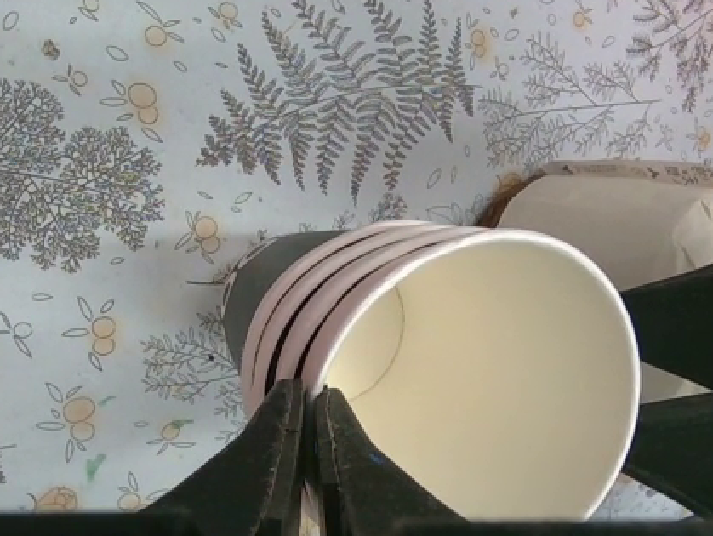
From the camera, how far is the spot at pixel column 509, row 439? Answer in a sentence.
It's about 19.2 cm away.

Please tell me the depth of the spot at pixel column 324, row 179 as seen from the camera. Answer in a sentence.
It's 32.1 cm away.

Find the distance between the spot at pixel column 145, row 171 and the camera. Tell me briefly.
About 27.4 cm.

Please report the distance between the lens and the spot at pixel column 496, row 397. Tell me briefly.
About 20.0 cm.

